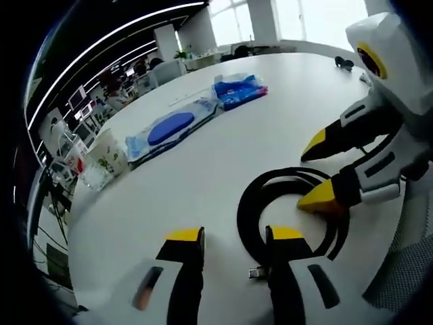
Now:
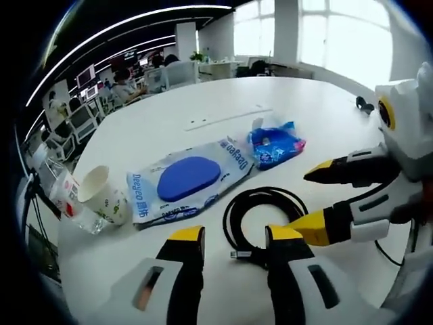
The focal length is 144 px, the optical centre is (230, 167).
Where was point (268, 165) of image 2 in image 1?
[231, 104]
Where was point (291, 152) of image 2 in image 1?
[253, 94]
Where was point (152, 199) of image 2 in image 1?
[143, 147]
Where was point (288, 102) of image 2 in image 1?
[260, 69]
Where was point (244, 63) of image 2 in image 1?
[227, 51]
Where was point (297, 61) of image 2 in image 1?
[278, 39]
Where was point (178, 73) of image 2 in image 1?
[165, 72]
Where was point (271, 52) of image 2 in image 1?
[252, 36]
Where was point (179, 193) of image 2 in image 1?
[162, 135]
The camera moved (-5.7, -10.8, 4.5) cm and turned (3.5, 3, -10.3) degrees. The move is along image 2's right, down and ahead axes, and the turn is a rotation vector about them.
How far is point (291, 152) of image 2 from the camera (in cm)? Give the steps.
In image 1: (253, 94)
Lens distortion: too large to triangulate
Estimated depth ≈ 26.5 cm
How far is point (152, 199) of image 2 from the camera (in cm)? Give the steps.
In image 1: (143, 147)
Lens distortion: too large to triangulate
Estimated depth ≈ 20.0 cm
